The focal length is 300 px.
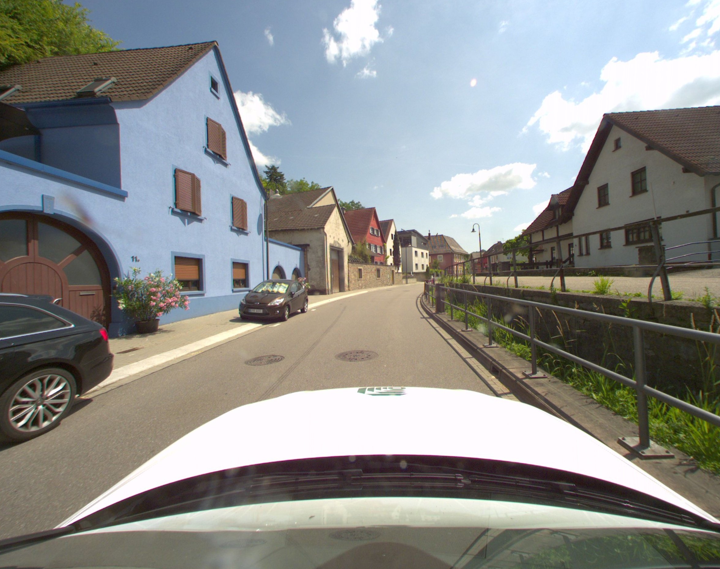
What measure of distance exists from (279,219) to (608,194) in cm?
2463

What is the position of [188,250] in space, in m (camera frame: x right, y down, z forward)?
(-6.34, -1.28, 11.45)

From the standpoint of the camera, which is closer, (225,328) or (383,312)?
(225,328)

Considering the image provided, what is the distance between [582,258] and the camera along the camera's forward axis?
19.7 metres

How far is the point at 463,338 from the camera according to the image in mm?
6606

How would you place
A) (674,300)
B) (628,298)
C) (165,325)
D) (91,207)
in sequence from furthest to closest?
(165,325)
(91,207)
(628,298)
(674,300)

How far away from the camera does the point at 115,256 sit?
8545 millimetres

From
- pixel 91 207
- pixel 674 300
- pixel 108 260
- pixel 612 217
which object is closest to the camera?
pixel 674 300

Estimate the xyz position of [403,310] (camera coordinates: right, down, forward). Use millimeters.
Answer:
(1980, 1149, 13204)

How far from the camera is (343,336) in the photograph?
7.80 meters

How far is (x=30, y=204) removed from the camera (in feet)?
21.9

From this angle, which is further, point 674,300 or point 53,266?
point 53,266

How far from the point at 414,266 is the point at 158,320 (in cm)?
5824

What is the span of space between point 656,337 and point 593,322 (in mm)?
1102

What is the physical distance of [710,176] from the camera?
37.2 feet

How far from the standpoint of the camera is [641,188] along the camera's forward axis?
48.5 ft

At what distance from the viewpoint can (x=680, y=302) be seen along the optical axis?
3.10 m

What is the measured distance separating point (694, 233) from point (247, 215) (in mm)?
20853

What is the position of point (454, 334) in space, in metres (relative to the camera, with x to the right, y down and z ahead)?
(2.40, 1.23, 7.35)

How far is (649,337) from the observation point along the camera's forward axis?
3.38 metres

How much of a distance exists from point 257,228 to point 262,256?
63.7 inches

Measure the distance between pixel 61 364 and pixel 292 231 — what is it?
2235cm

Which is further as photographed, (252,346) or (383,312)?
(383,312)
